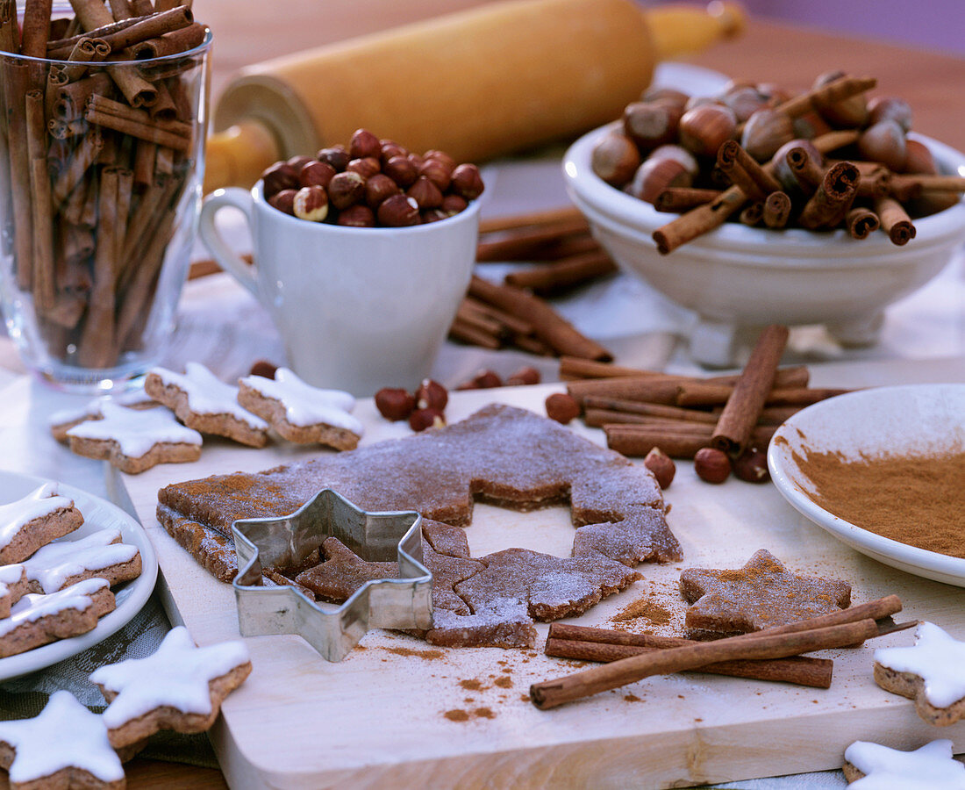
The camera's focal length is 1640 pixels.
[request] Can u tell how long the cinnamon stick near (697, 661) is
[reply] 7.7cm
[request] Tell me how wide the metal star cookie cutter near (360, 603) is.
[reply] 4.4cm
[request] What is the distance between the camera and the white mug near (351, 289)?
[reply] 47.9cm
